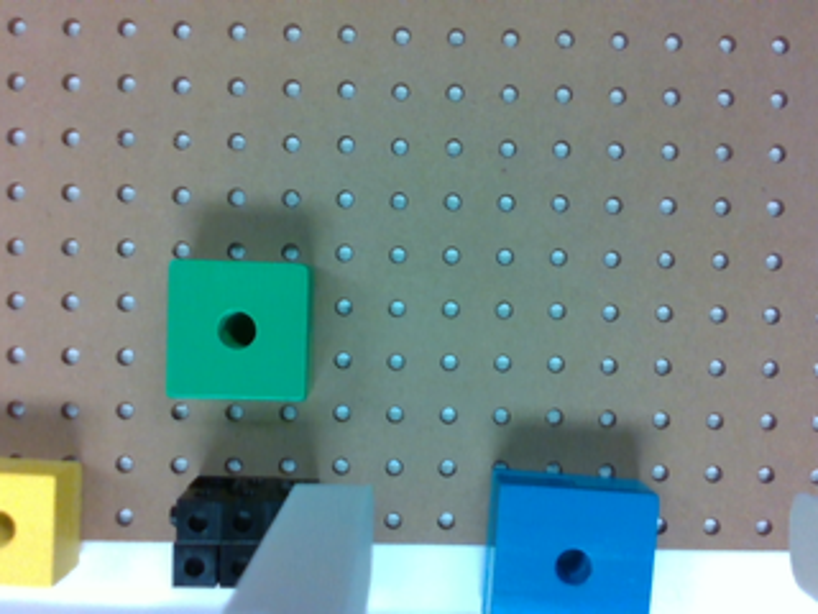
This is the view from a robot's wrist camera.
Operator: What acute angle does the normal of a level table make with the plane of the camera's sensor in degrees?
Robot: 88°
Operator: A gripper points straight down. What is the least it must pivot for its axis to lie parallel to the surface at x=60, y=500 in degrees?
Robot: 4°
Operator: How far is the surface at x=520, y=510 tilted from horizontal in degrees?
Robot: 1°
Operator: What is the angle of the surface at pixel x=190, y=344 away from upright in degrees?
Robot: 90°
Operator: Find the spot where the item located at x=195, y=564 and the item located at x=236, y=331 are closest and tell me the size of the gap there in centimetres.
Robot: 6.1 cm
